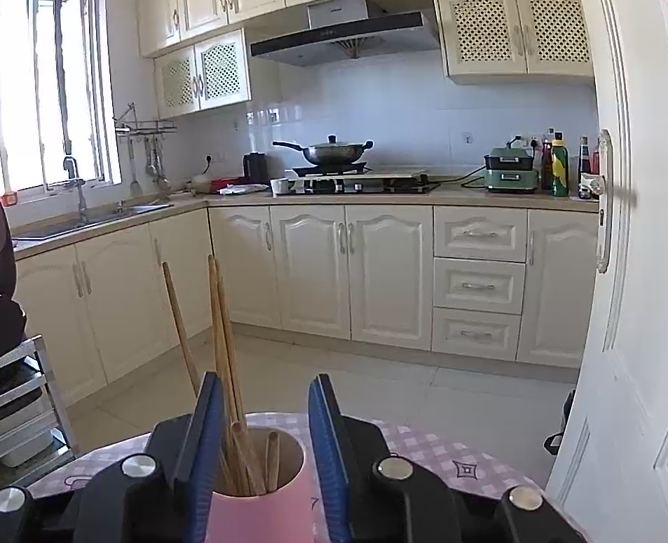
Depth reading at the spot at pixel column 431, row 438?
Approximately 1.4 ft.
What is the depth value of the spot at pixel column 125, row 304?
Approximately 5.8 ft.
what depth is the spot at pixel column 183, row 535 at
Approximately 0.2 ft.
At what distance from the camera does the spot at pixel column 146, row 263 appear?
Approximately 6.1 ft.
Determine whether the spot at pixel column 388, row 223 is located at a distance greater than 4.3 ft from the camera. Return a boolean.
True
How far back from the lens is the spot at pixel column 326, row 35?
Approximately 5.9 ft.
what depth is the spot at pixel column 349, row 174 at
Approximately 7.0 ft.
